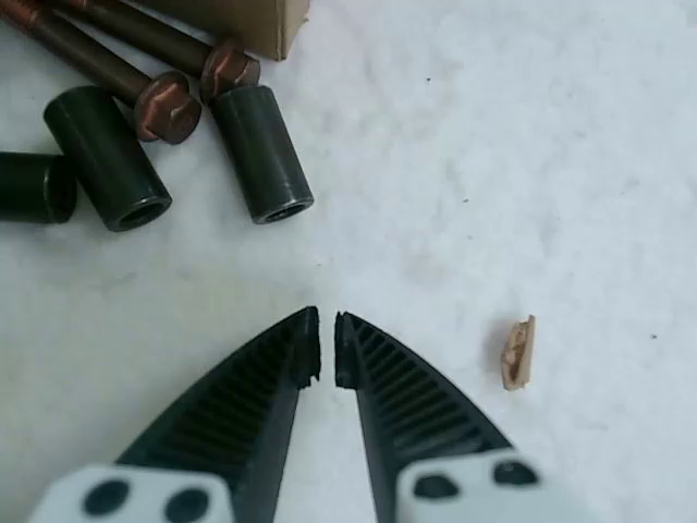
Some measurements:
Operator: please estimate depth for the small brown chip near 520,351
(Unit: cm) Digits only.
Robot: 13.9
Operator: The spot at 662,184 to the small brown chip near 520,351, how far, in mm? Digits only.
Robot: 76
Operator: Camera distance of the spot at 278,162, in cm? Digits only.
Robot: 12.9
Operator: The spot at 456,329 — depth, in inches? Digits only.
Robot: 5.7
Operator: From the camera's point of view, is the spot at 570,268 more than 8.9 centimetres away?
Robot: Yes.
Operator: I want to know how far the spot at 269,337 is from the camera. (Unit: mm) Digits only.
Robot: 117
